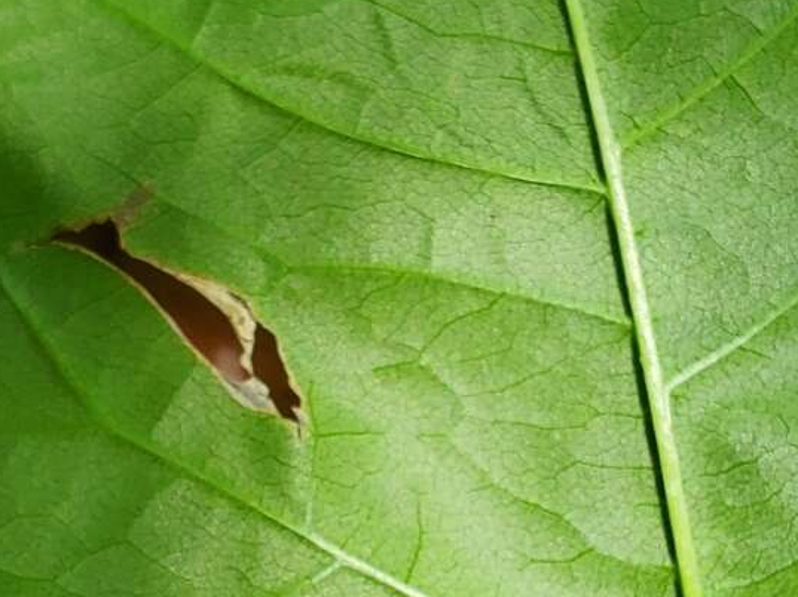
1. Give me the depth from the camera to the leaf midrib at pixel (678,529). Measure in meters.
0.155 meters
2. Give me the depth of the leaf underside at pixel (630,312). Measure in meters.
0.154 meters
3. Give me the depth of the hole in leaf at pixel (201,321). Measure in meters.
0.162 meters
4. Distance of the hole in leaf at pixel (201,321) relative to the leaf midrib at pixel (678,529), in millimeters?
25 millimeters
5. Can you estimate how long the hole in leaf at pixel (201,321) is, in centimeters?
1.4 centimeters
